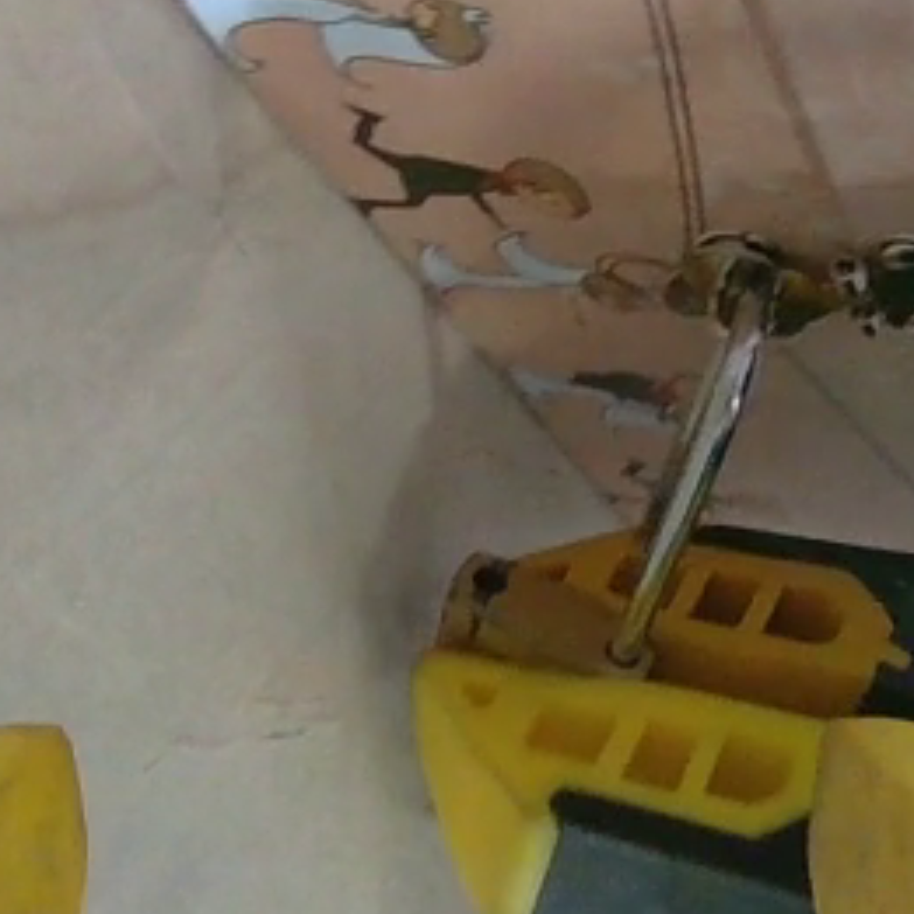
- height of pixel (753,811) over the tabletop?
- Its height is 0.061 m.
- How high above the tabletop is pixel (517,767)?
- Its height is 0.031 m.
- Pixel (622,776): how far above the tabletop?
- It's 0.045 m up.
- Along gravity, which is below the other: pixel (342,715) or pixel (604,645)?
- Pixel (342,715) is lower.
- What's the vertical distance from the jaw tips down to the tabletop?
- I'd estimate 0.065 m.
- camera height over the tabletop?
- It's 0.112 m up.
